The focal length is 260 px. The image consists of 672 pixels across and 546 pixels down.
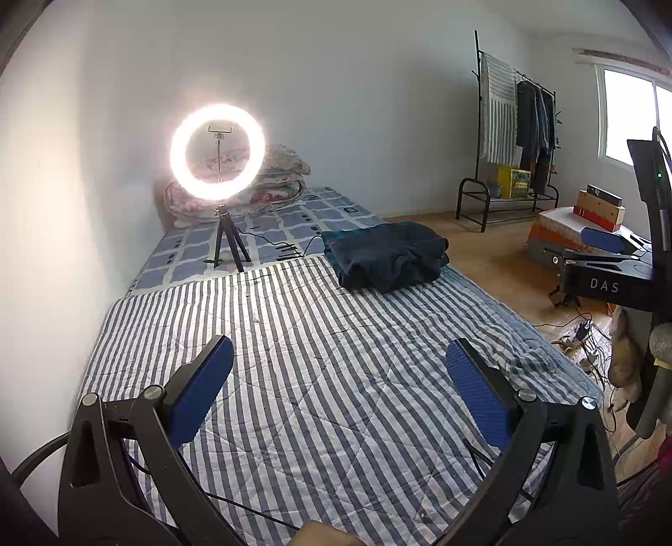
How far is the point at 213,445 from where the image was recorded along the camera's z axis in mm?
275

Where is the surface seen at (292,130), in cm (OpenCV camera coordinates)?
(-29.8, -90.1, 152.7)

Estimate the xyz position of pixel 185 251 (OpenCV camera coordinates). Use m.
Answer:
(-0.598, -0.062, 0.898)

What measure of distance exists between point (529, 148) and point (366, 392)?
2499 mm

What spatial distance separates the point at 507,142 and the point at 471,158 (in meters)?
0.42

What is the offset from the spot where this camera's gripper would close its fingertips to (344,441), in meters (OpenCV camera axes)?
(0.010, 0.206, 0.169)

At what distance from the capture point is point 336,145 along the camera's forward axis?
5.452 ft

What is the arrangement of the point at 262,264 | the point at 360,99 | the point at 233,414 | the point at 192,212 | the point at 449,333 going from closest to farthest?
the point at 233,414 → the point at 449,333 → the point at 262,264 → the point at 192,212 → the point at 360,99

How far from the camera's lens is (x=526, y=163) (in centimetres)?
184.9

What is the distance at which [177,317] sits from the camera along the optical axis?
53.8cm

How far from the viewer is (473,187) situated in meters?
1.98

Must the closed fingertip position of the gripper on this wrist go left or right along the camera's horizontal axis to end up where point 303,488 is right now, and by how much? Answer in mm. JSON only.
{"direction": "left", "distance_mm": 42}

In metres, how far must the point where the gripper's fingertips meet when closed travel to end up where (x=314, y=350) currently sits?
0.36

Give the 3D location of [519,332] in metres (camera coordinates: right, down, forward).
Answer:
(0.387, 0.139, 0.439)

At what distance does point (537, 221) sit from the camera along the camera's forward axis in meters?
1.36

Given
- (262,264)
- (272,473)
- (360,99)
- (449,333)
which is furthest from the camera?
(360,99)

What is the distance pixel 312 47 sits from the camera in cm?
126.9

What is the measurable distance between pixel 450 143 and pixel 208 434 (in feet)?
7.85

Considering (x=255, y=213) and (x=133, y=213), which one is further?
(x=255, y=213)

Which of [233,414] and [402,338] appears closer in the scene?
[233,414]

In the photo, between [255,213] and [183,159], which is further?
[255,213]

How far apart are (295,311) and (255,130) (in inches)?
18.52

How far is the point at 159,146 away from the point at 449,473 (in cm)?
167.8

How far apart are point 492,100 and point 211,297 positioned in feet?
7.59

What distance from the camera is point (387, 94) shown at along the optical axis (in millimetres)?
1576

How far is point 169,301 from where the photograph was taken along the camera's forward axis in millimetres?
592

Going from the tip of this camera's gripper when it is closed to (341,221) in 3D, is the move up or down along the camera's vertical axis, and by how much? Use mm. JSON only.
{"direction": "up", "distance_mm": 230}
